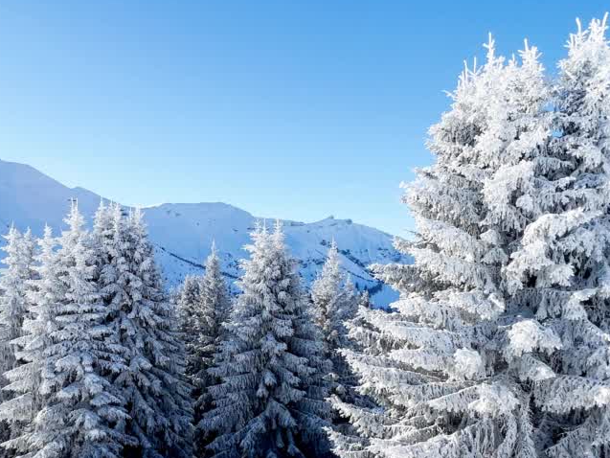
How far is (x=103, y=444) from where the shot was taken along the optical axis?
61.5 feet

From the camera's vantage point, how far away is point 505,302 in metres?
12.3

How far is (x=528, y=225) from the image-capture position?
11935mm

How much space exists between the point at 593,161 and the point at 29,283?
754 inches

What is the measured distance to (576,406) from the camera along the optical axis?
11.4 metres

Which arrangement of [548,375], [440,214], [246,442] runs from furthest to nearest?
[246,442], [440,214], [548,375]

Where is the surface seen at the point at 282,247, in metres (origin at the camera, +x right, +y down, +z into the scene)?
(-1.05, 0.82, 23.67)

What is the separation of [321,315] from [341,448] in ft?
47.1

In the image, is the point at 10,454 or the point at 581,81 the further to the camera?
the point at 10,454

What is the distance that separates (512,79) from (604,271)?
4.28 m

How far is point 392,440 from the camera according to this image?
11.9m

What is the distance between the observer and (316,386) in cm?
2316

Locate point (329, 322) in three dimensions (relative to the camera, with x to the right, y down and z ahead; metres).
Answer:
(1.05, 4.45, 27.01)

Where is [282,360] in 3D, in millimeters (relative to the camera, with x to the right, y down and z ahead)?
(-969, 5234, 22203)

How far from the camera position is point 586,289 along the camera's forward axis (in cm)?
1165

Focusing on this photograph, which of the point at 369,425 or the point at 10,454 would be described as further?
the point at 10,454

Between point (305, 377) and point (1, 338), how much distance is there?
13886 mm

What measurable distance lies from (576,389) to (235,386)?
13497 mm

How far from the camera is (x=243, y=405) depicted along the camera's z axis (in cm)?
2174

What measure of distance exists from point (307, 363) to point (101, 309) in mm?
8463

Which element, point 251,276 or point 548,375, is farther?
point 251,276

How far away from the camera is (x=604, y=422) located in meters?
11.4

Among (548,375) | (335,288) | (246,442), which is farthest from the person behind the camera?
(335,288)
